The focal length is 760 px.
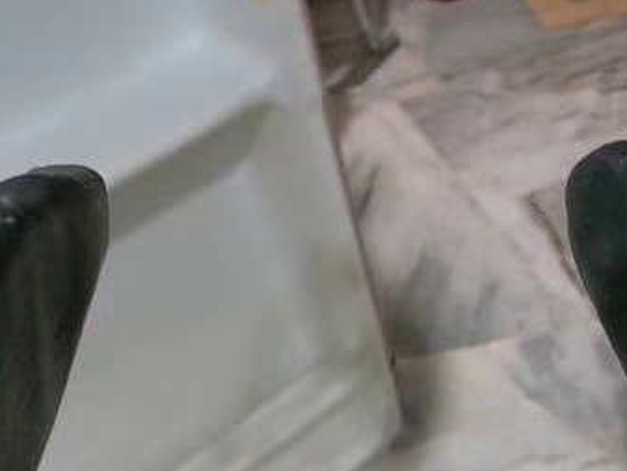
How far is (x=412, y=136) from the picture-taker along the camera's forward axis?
1.292 metres

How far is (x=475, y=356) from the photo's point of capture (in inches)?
38.13

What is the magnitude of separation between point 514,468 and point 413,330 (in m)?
0.213

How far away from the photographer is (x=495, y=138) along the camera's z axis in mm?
1247

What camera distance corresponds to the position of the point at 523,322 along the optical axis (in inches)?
38.96

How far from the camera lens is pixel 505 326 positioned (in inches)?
38.98

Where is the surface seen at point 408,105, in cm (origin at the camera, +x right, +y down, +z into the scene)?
(17.2, -23.6, 136.2)

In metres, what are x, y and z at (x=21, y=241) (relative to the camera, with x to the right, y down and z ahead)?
(-0.029, 0.001, 0.075)

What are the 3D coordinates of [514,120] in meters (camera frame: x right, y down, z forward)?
(0.339, -0.195, 1.275)

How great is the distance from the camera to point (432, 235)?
112.2 cm

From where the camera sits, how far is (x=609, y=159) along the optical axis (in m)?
0.101

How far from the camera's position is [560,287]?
101.5 centimetres

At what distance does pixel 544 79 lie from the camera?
4.404 ft
